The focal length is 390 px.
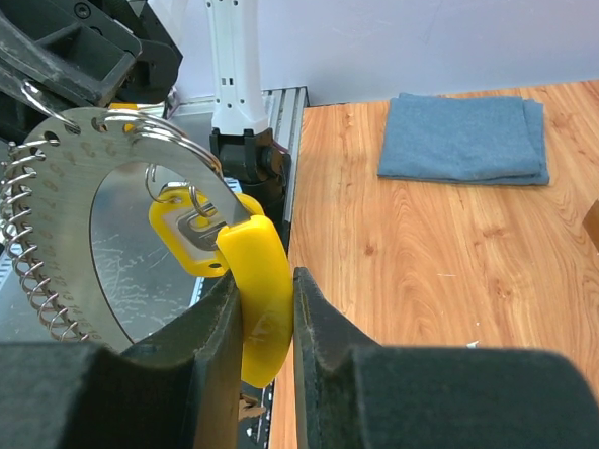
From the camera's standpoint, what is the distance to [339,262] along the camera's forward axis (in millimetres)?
549

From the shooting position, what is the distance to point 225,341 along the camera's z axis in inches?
3.12

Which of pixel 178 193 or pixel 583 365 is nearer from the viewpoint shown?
pixel 178 193

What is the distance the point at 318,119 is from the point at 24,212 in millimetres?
681

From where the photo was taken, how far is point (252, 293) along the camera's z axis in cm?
11.4

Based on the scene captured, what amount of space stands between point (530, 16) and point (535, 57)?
0.080m

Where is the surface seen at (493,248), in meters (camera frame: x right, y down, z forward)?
(0.257, 0.032, 0.527)

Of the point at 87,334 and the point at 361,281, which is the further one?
the point at 361,281

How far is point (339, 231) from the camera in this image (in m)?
0.582

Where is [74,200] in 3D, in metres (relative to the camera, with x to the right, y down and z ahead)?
(-0.065, -0.007, 0.111)

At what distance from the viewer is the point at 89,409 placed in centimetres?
3.0

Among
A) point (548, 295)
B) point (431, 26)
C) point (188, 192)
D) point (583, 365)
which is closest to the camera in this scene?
point (188, 192)

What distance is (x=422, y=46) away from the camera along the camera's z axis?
2.402 ft

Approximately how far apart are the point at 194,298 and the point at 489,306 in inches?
14.97

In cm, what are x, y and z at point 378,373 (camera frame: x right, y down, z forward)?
(0.6, 1.2, 3.2)

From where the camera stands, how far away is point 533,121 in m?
0.631

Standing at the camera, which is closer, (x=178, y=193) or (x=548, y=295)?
(x=178, y=193)

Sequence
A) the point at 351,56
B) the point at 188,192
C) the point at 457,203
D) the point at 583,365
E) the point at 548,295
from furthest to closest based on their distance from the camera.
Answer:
the point at 351,56
the point at 457,203
the point at 548,295
the point at 583,365
the point at 188,192

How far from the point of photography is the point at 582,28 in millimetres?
690

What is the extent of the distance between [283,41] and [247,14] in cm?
31.7

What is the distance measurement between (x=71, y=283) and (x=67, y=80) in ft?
0.227

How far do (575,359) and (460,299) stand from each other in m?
0.127

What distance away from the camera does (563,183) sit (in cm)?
57.4
